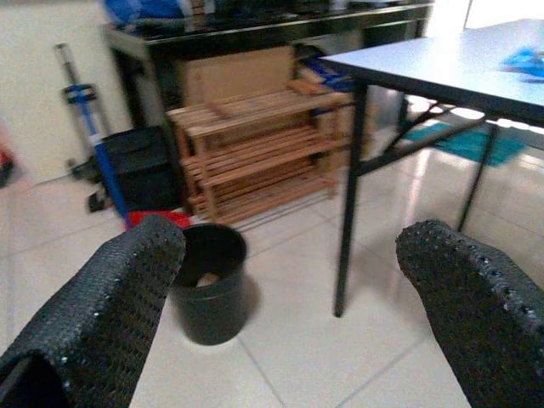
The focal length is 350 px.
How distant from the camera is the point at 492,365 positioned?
0.067 meters

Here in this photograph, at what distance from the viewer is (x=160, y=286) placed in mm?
85

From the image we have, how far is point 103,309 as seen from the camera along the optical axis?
0.198 ft

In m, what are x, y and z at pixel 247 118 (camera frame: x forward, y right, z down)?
(1.066, -0.071, -0.251)

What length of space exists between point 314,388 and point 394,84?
69.9cm

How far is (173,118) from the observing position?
113.1 centimetres

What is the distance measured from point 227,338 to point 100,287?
927 millimetres

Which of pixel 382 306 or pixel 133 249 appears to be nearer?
pixel 133 249

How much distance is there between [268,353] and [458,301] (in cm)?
90.2

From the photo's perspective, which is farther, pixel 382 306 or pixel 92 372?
pixel 382 306

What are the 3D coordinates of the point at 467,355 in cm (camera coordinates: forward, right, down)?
(7.5, 4.3, 3.4)

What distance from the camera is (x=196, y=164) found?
1221mm

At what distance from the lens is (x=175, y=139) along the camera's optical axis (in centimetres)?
122.0

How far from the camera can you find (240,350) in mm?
900

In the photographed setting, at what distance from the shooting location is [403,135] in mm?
740

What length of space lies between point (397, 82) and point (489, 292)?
54.8 centimetres

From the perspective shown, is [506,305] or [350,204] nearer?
[506,305]
